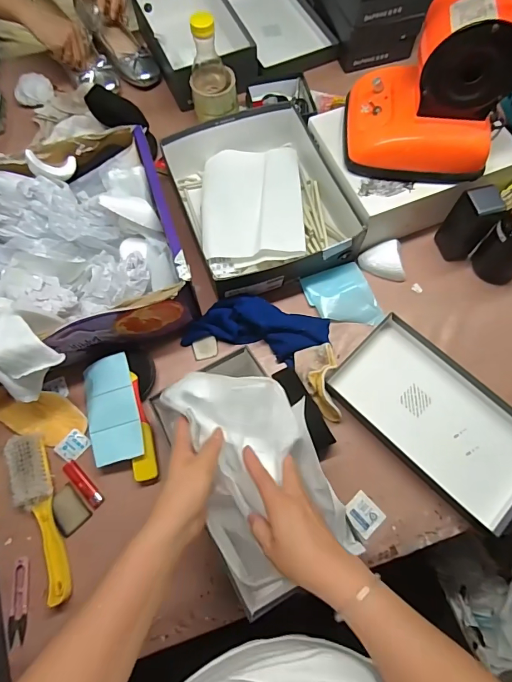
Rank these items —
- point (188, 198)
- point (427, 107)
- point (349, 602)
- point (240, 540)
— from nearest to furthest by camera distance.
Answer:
point (349, 602) < point (240, 540) < point (427, 107) < point (188, 198)

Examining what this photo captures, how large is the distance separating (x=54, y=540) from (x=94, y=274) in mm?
380

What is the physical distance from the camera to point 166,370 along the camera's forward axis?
2.175ft

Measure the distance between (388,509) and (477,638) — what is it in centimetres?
44.3

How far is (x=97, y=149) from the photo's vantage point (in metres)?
0.668

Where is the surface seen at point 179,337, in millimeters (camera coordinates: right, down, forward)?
(-127, -7, 684)

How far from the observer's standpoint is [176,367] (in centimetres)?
66.5

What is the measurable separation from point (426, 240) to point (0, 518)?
807 mm

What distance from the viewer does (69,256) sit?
666 mm

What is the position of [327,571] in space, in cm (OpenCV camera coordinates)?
(6.6, 21.2, 37.6)

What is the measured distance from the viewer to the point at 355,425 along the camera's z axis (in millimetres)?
618

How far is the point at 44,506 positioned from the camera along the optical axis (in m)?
0.592

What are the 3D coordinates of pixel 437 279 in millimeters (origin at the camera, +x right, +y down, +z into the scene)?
(315, -107, 700)

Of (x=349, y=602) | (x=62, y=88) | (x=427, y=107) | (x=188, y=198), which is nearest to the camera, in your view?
(x=349, y=602)

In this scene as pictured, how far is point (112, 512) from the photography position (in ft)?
1.935

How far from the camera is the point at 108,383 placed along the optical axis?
619mm

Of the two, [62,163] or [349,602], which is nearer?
[349,602]

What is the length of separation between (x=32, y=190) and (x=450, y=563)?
40.58 inches

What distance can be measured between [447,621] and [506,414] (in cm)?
43.9

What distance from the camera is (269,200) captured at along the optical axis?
2.379 ft

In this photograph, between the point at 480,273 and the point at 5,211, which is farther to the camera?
the point at 480,273

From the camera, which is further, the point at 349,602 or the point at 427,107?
the point at 427,107

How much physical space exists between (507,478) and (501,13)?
60.0cm
